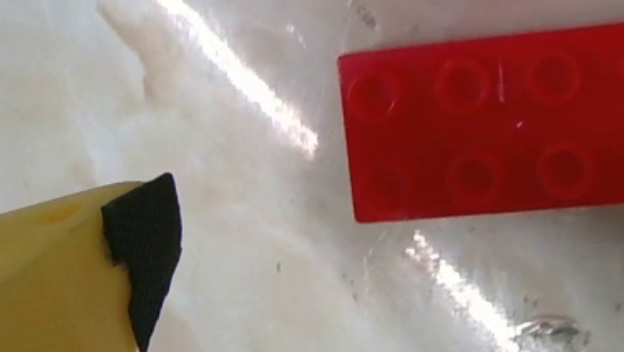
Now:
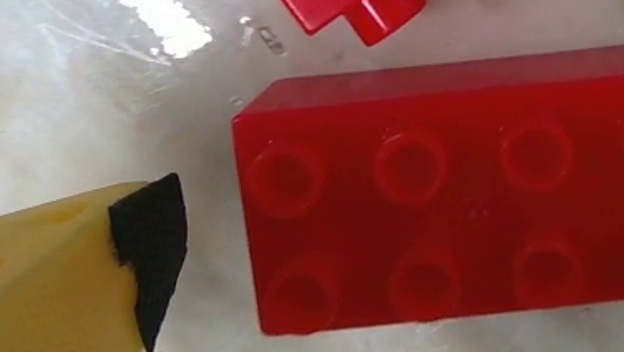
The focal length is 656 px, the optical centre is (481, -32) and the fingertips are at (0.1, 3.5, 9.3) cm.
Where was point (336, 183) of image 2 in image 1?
[409, 100]
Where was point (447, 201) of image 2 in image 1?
[489, 115]
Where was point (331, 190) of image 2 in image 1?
[405, 105]
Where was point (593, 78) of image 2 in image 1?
[597, 24]
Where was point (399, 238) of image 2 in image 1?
[454, 142]
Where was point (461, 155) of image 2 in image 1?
[498, 79]
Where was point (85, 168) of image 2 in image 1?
[233, 112]
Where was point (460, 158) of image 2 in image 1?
[498, 82]
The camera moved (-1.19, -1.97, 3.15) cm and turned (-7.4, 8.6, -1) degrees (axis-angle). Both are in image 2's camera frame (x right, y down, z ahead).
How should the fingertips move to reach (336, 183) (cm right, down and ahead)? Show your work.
In image 1: (409, 100)
Lens distortion: small
Without the rotation = (409, 100) rotated by (7.4, -8.6, 1) degrees = (307, 14)
Shift in y = 14 - 183 = -169 px
Pixels from centre = 14 - (-32) = 46 px
Depth = (focal length · move down - pixels from centre · move ahead) / shift = (656 · (-1.97) - 46 · 3.15) / (-169) = (-1292.32 - 144.9) / (-169) = -1437.22 / (-169) = 8.5 cm
Right of the camera = (x - centre x) · depth / focal length = (336 - 481) · 8.5 / 656 = -1.9 cm
Down from the camera = (y - centre y) · depth / focal length = (183 - (-32)) · 8.5 / 656 = 2.8 cm
From the fingertips = (right, down, depth) - fingertips = (-1.9, 2.8, 8.5) - (0.1, 3.5, 9.3) = (-2.0, -0.7, -0.8) cm
Would closing now pinch that exact spot? maybe
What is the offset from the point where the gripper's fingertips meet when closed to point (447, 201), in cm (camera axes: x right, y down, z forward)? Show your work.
In image 1: (489, 115)
Lens distortion: small
Without the rotation = (489, 115) rotated by (7.4, -8.6, 1) degrees = (389, 28)
Shift in y = 28 - 201 = -173 px
Pixels from centre = 28 - (-32) = 60 px
Depth = (focal length · move down - pixels from centre · move ahead) / shift = (656 · (-1.97) - 60 · 3.15) / (-173) = (-1292.32 - 189) / (-173) = -1481.32 / (-173) = 8.6 cm
Right of the camera = (x - centre x) · depth / focal length = (447 - 481) · 8.6 / 656 = -0.4 cm
Down from the camera = (y - centre y) · depth / focal length = (201 - (-32)) · 8.6 / 656 = 3.1 cm
From the fingertips = (right, down, depth) - fingertips = (-0.4, 3.1, 8.6) - (0.1, 3.5, 9.3) = (-0.5, -0.4, -0.7) cm
Would closing now pinch that exact spot? yes
